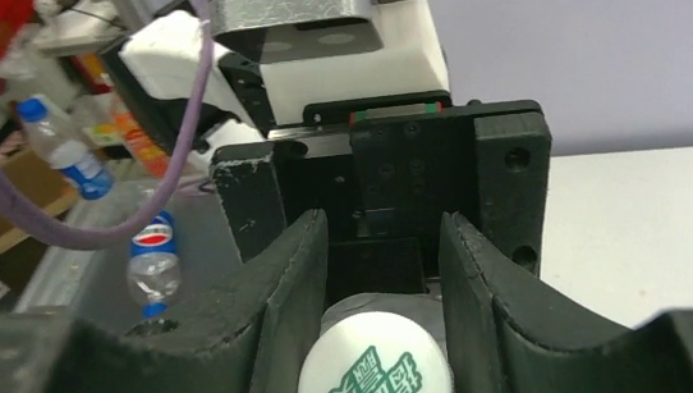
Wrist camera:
What's the range from the camera to the point at <196, 346>? Answer: About 2.6 inches
depth from camera for the point at <248, 337> Answer: About 2.9 inches
I'd like to know the distance between the point at <550, 44> and the point at <613, 272>. Answer: About 11.5 inches
